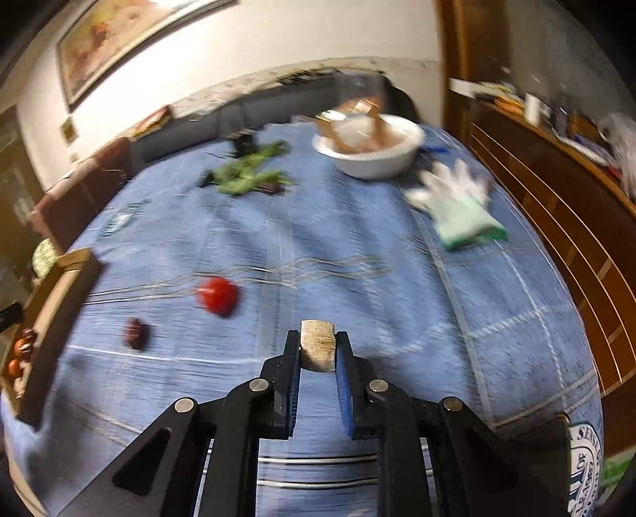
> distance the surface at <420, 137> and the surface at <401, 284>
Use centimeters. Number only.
21.1
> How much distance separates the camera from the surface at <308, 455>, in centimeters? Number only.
11.4
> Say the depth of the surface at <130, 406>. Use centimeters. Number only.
13.9
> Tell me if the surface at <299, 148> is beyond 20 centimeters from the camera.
Yes.
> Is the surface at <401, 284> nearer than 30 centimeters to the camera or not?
Yes.
